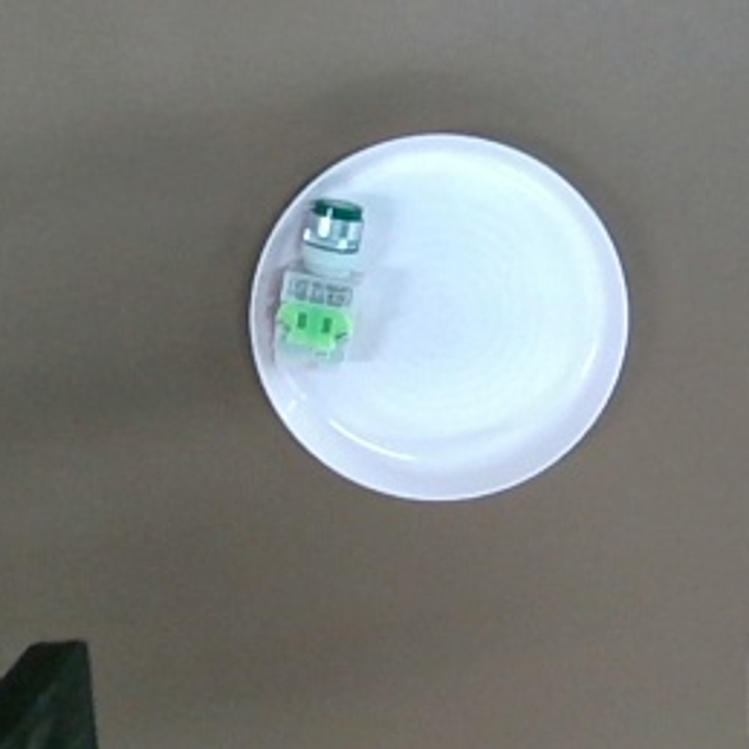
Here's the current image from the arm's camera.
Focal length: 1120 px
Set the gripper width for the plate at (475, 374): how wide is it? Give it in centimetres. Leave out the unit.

18.5

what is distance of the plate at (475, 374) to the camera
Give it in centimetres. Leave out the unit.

57.1

